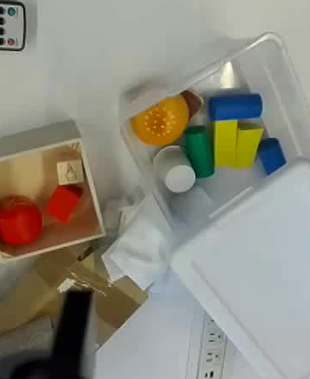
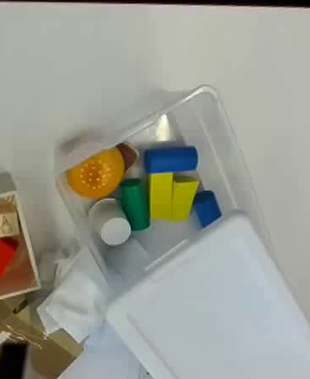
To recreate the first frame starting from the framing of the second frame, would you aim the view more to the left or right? left
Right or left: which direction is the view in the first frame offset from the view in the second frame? left
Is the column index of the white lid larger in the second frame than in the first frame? no
